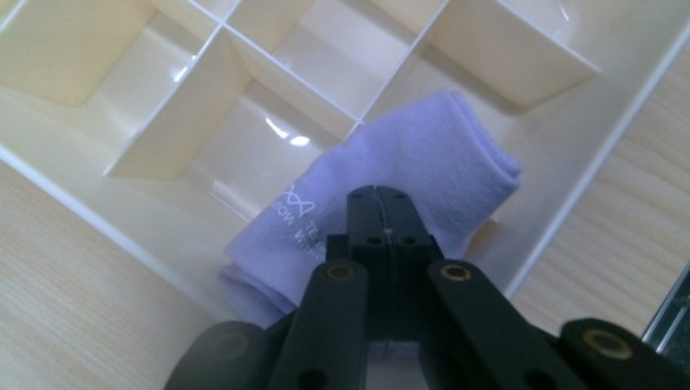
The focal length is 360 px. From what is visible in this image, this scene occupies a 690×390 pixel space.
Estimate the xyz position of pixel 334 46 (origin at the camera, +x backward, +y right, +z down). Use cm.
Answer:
(-16.7, -0.5, -7.0)

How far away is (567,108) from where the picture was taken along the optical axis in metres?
0.126

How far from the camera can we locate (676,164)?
169 millimetres

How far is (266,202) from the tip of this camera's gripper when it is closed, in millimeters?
68

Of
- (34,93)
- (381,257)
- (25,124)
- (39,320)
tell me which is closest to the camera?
(381,257)

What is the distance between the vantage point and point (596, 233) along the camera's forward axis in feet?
0.549

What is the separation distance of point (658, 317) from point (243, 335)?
0.660 ft

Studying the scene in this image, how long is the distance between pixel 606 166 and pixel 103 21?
235 mm

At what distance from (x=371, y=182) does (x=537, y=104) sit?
0.324 feet

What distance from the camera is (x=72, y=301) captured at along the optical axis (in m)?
0.161

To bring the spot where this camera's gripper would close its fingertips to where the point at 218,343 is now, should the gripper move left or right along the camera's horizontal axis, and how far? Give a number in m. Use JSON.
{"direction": "left", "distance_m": 0.028}

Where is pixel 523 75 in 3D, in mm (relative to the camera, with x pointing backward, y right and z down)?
(-145, 74, -49)

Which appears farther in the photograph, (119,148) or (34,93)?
(119,148)

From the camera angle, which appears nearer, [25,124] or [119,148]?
[25,124]

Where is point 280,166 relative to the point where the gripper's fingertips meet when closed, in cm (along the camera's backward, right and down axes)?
(-5.1, -3.8, -2.0)

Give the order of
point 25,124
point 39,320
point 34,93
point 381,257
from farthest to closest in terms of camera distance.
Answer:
point 39,320 > point 34,93 > point 25,124 > point 381,257

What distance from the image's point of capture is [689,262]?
0.550 ft

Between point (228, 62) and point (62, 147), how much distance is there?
6.3cm

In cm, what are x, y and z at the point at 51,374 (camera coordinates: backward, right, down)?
(-15.9, -13.3, 8.2)

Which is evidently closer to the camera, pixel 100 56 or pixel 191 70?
pixel 191 70

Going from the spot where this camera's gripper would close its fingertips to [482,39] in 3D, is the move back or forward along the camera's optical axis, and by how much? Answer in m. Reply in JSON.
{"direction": "forward", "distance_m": 0.029}

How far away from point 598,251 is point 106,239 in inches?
9.08

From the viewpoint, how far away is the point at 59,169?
96 mm

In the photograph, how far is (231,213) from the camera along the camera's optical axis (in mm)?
163

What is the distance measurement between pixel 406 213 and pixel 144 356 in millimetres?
146

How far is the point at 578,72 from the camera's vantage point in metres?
0.125

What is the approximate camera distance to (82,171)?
4.16 inches
